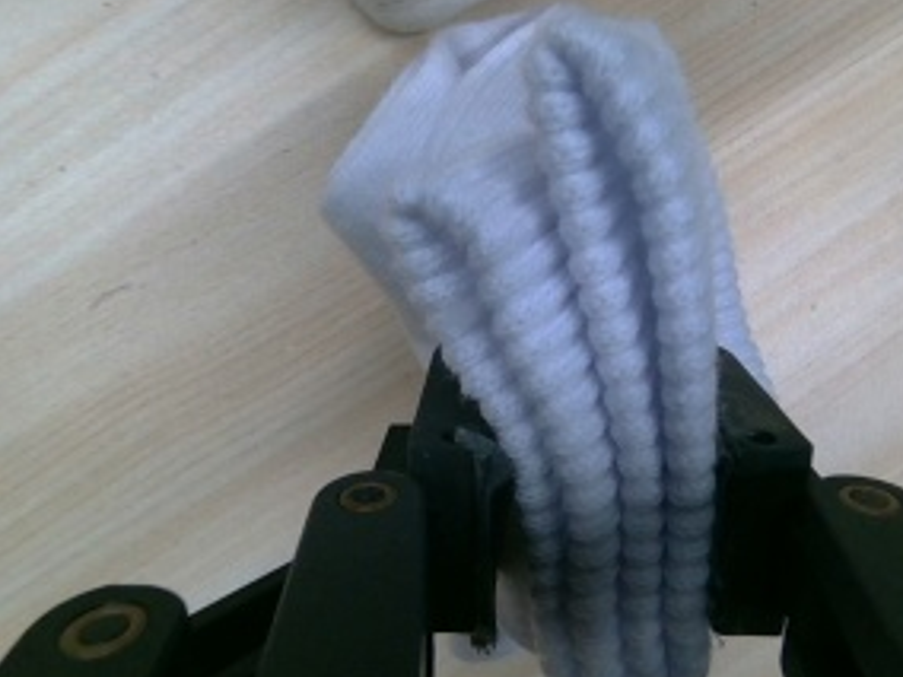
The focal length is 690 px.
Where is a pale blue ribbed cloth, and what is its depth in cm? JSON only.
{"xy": [577, 252], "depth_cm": 7.7}
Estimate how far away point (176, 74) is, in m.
0.139
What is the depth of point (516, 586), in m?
0.093
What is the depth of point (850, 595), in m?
0.063
